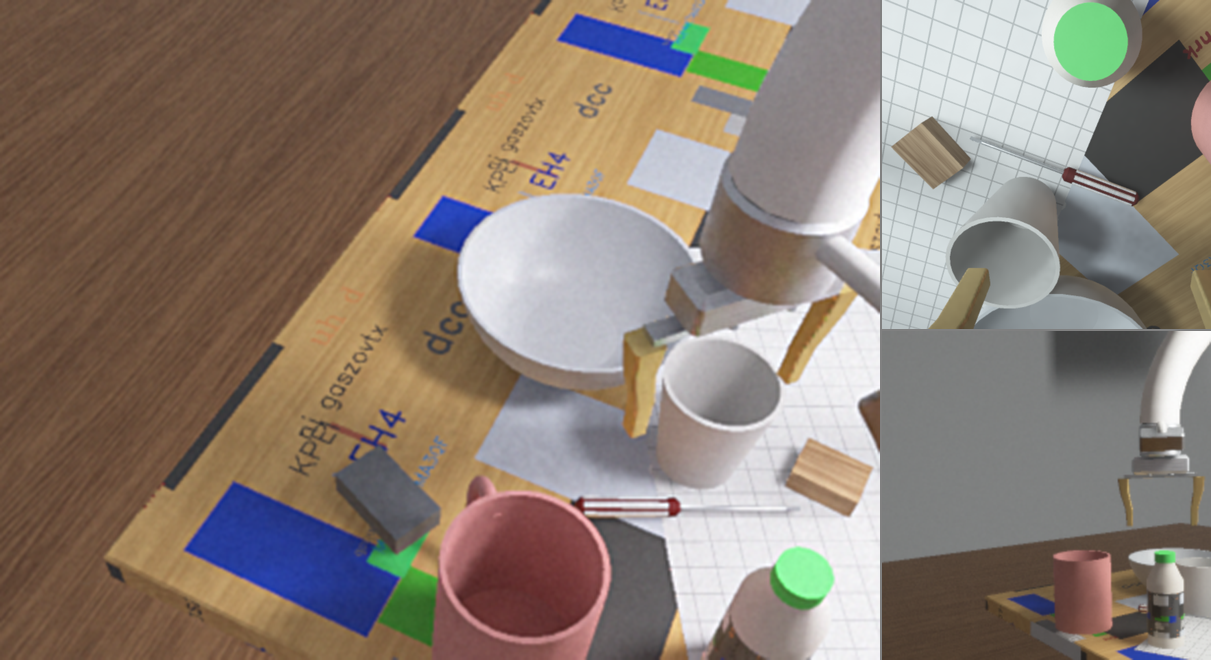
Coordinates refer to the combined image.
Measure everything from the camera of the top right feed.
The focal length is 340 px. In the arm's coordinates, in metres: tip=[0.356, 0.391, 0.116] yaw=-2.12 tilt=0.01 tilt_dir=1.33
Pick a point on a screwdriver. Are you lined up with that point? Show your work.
Screwdriver: pixel (1080, 179)
Where the gripper would land: (1093, 151)
Gap right in the picture ≈ -0.011 m
Gap up in the picture ≈ -0.020 m
Picture right, in the arm's axes = (cos(yaw), sin(yaw)) = (cos(-2.12), sin(-2.12)) = (-0.522, -0.853)
Picture up, in the arm's axes = (-sin(yaw), cos(yaw)) = (0.853, -0.522)
Move = gap right * picture right + gap up * picture up = -0.011 * (-0.522, -0.853) + (-0.020) * (0.853, -0.522) = (-0.011, 0.020) m
Target = tip + move = (0.356, 0.391) + (-0.011, 0.020) = (0.345, 0.411) m
Length of the move = sqrt((-0.011)^2 + 0.020^2) = 0.023 m
Lined up (within 0.02 m)? 0.023 >= 0.02, so no
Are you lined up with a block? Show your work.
Block: pixel (931, 152)
Where the gripper would land: (1093, 151)
Gap right in the picture ≈ -0.132 m
Gap up in the picture ≈ 0.005 m
Picture right, in the arm's axes = (cos(yaw), sin(yaw)) = (cos(-2.12), sin(-2.12)) = (-0.522, -0.853)
Picture up, in the arm's axes = (-sin(yaw), cos(yaw)) = (0.853, -0.522)
Move = gap right * picture right + gap up * picture up = -0.132 * (-0.522, -0.853) + 0.005 * (0.853, -0.522) = (0.073, 0.110) m
Target = tip + move = (0.356, 0.391) + (0.073, 0.110) = (0.429, 0.501) m
Length of the move = sqrt(0.073^2 + 0.110^2) = 0.132 m
Lined up (within 0.02 m)? 0.132 >= 0.02, so no
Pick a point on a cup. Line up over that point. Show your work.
Cup: pixel (1011, 244)
Where the gripper would land: (1093, 151)
Gap right in the picture ≈ -0.072 m
Gap up in the picture ≈ -0.079 m
Picture right, in the arm's axes = (cos(yaw), sin(yaw)) = (cos(-2.12), sin(-2.12)) = (-0.522, -0.853)
Picture up, in the arm's axes = (-sin(yaw), cos(yaw)) = (0.853, -0.522)
Move = gap right * picture right + gap up * picture up = -0.072 * (-0.522, -0.853) + (-0.079) * (0.853, -0.522) = (-0.030, 0.103) m
Target = tip + move = (0.356, 0.391) + (-0.030, 0.103) = (0.326, 0.494) m
Length of the move = sqrt((-0.030)^2 + 0.103^2) = 0.107 m
Lined up already (within 0.02 m)? 0.107 >= 0.02, so no
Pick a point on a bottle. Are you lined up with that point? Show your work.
Bottle: pixel (1092, 40)
Where the gripper would land: (1093, 151)
Gap right in the picture ≈ -0.001 m
Gap up in the picture ≈ 0.100 m
Picture right, in the arm's axes = (cos(yaw), sin(yaw)) = (cos(-2.12), sin(-2.12)) = (-0.522, -0.853)
Picture up, in the arm's axes = (-sin(yaw), cos(yaw)) = (0.853, -0.522)
Move = gap right * picture right + gap up * picture up = -0.001 * (-0.522, -0.853) + 0.100 * (0.853, -0.522) = (0.086, -0.051) m
Target = tip + move = (0.356, 0.391) + (0.086, -0.051) = (0.442, 0.340) m
Length of the move = sqrt(0.086^2 + (-0.051)^2) = 0.100 m
Lined up (within 0.02 m)? 0.100 >= 0.02, so no
